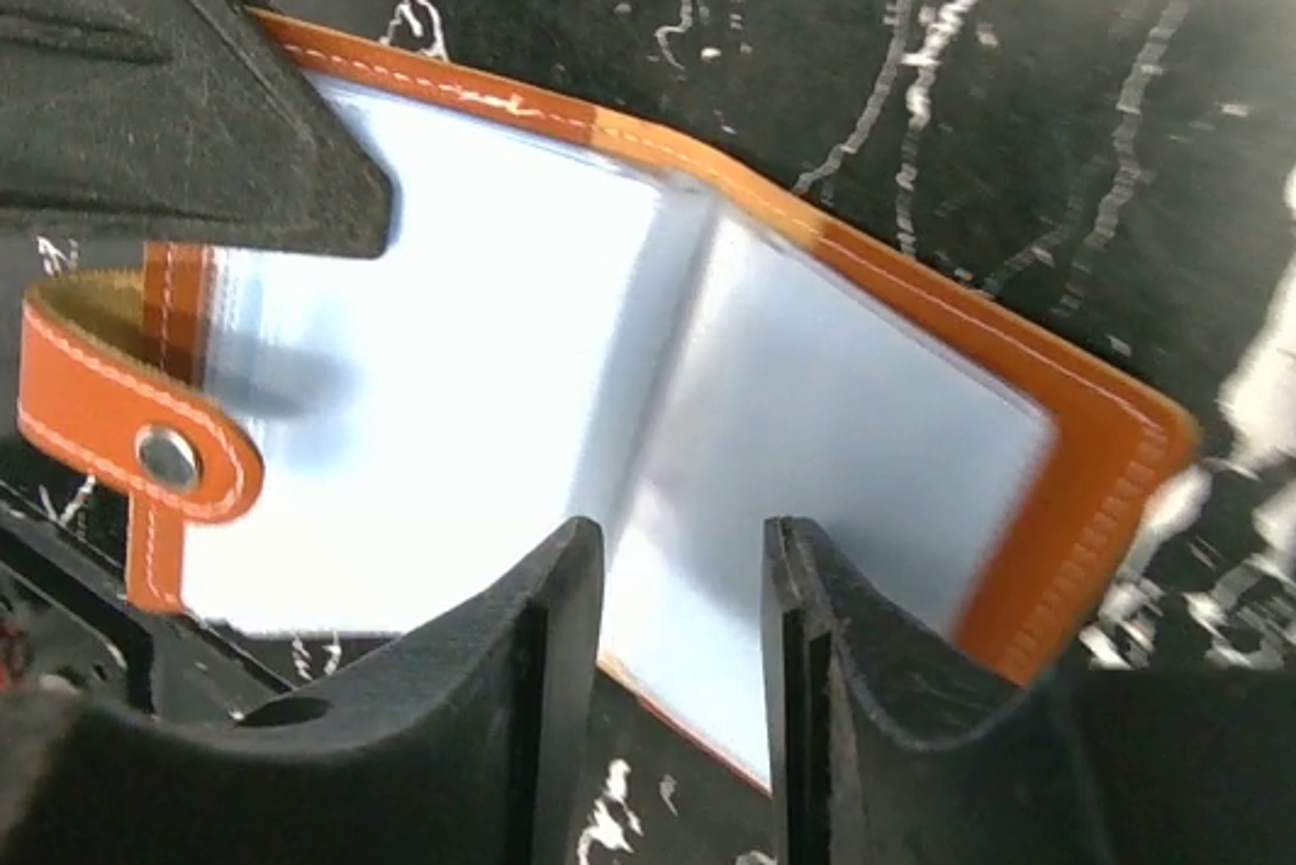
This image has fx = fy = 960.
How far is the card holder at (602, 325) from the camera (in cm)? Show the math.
Physical size ~ 15.5 cm
Opposite edges: (73, 274), (1115, 564)
Apparent size = sqrt((1115 - 73)**2 + (564 - 274)**2) = 1082 px
Distance from the camera = focal length * physical size / apparent size = 960 * 15.5 / 1082 = 13.8 cm
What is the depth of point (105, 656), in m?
0.274
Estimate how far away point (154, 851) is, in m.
0.041
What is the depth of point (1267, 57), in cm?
11.6
